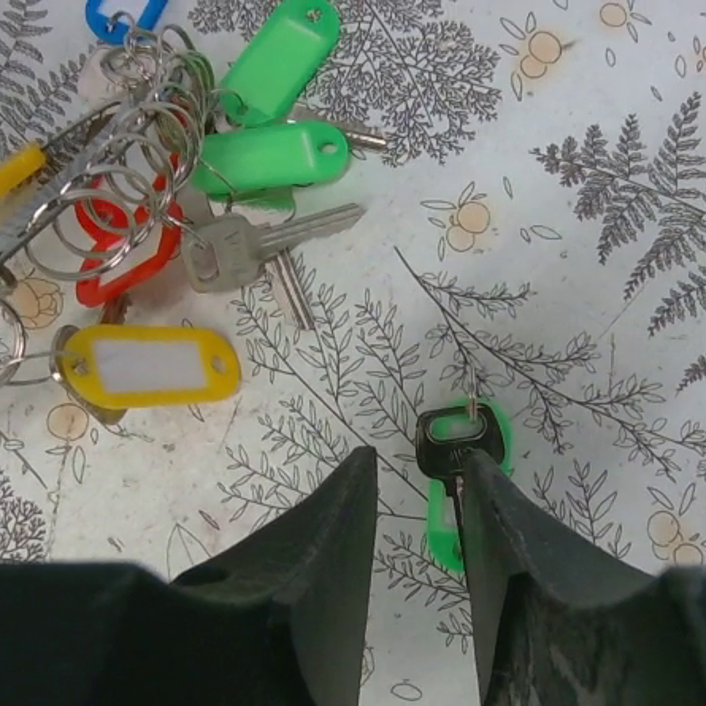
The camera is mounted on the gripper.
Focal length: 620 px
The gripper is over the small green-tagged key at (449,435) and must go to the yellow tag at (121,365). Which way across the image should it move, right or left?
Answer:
Left
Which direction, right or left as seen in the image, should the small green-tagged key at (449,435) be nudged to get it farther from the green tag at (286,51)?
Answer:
Right
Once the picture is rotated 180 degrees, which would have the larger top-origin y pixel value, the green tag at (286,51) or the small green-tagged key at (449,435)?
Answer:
The green tag
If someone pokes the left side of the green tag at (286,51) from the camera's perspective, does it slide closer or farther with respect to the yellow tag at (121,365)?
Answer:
Farther
